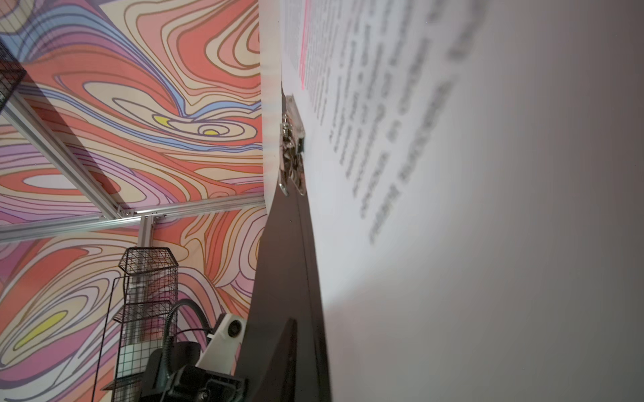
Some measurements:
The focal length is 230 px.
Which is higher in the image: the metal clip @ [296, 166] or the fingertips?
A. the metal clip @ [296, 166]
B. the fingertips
A
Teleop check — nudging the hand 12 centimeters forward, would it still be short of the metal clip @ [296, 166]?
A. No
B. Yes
A
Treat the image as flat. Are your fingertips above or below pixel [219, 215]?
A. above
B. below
B
